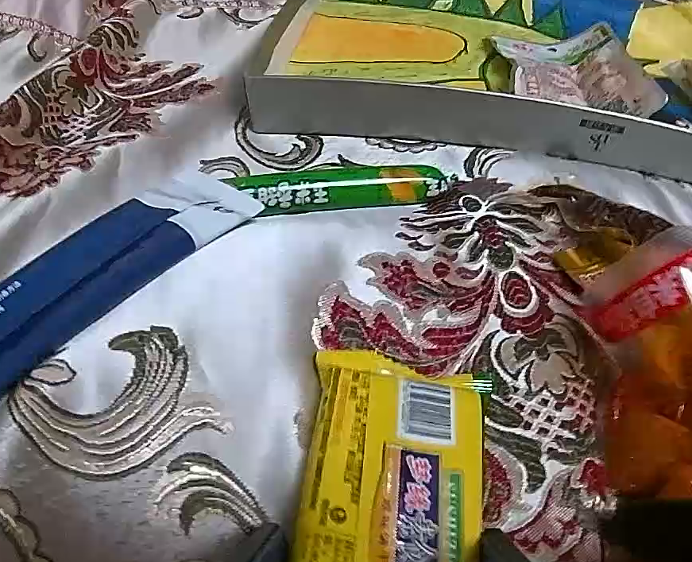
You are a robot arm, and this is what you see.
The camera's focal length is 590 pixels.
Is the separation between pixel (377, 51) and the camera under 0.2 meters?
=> No.
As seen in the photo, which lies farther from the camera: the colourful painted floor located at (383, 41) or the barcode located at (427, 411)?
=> The colourful painted floor.
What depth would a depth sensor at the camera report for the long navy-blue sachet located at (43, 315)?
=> 0.175 meters.
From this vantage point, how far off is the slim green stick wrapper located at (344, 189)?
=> 0.255 meters.
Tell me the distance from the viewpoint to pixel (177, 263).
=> 0.205 meters.
